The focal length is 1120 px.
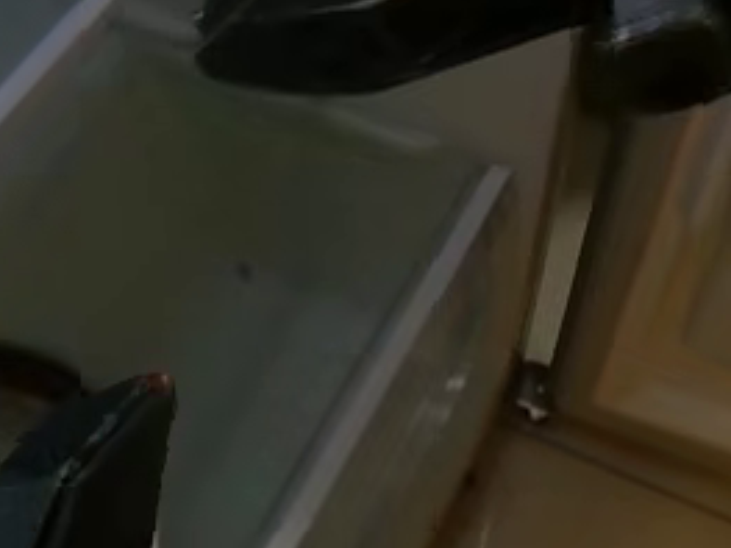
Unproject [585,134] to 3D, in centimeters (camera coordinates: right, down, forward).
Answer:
(10.9, -6.9, 54.6)

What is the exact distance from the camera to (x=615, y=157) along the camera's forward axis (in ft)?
1.68

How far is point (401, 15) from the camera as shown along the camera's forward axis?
0.513 ft

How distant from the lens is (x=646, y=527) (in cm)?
75.1

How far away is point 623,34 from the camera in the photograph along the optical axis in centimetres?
12.8

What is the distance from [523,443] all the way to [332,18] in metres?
0.64

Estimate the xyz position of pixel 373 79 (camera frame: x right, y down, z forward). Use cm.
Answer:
(0.1, -2.9, 16.7)

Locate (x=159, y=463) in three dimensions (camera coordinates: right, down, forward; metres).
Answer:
(-0.019, 0.017, 0.102)

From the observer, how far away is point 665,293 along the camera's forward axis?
56.8 cm

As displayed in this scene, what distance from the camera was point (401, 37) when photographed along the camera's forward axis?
15.9cm

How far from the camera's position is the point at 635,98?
135mm

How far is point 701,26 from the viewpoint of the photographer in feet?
0.41

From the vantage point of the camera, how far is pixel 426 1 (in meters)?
0.15
